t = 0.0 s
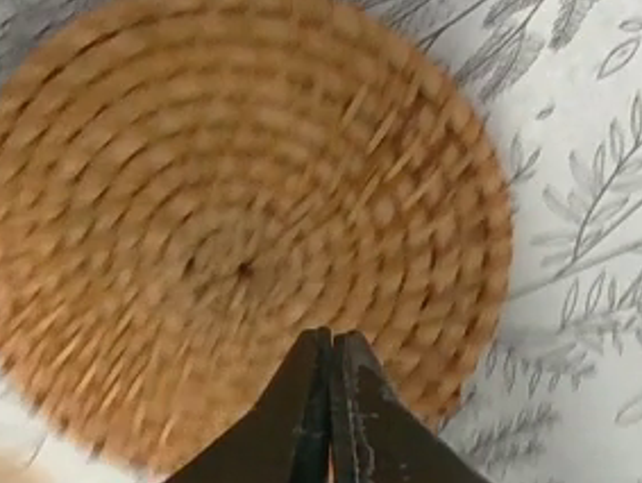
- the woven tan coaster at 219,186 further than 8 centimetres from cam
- yes
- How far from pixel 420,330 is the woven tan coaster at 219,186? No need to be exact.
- It comes to 5 centimetres.
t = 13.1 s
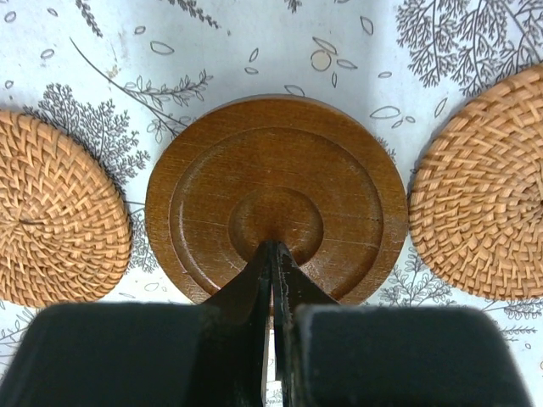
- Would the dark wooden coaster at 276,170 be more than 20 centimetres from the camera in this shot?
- no
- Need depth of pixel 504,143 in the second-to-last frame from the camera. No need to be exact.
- Looks like 17 centimetres.
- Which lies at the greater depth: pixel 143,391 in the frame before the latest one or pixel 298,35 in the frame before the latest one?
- It's pixel 143,391 in the frame before the latest one.
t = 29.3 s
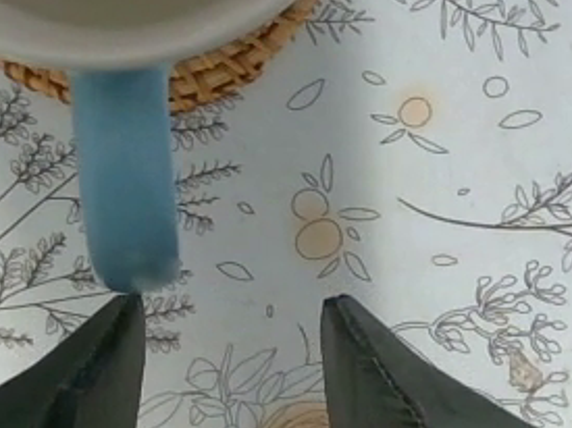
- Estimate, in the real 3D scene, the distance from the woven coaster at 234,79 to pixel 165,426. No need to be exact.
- That's roughly 10 centimetres.
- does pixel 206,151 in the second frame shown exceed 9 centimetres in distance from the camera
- yes
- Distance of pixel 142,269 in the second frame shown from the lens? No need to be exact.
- Approximately 16 centimetres.
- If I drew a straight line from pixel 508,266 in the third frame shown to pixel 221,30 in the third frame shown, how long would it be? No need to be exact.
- Around 15 centimetres, point to point.
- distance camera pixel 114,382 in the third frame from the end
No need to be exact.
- Depth: 18 centimetres.
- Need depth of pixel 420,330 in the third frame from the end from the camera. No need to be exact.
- Somewhere near 18 centimetres.
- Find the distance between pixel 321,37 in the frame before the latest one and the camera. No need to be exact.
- Depth: 12 centimetres.
